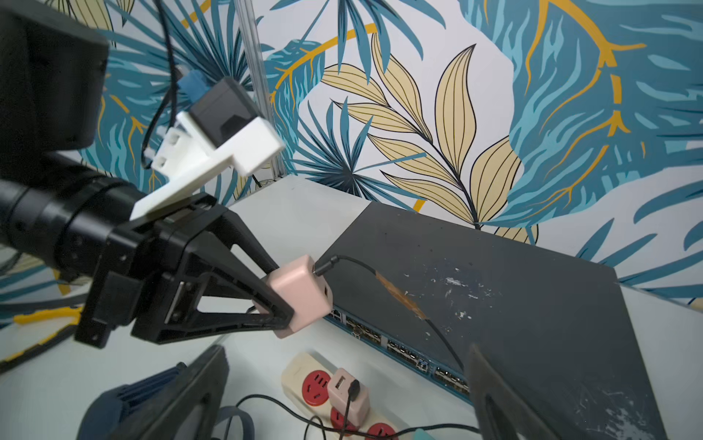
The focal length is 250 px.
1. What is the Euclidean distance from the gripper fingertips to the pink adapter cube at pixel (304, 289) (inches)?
3.3 inches
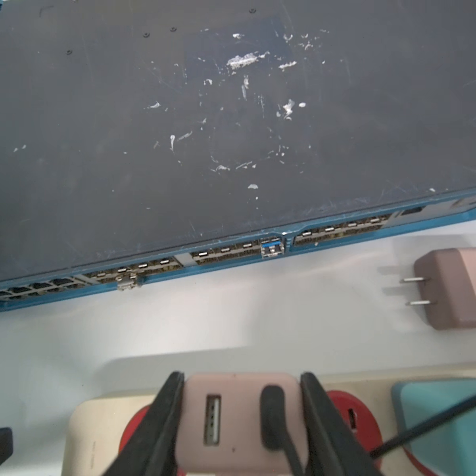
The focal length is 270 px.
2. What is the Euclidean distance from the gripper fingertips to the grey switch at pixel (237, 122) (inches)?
5.9 inches
